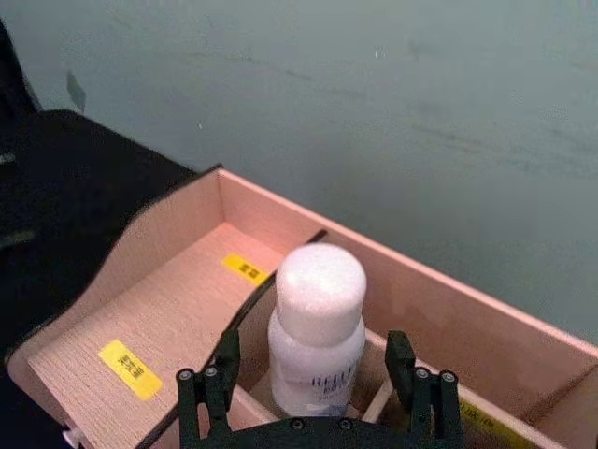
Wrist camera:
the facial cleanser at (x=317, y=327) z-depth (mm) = 137
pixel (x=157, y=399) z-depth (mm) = 210
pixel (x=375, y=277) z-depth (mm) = 243
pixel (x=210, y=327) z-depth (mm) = 246
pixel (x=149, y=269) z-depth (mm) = 280
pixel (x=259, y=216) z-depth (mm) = 291
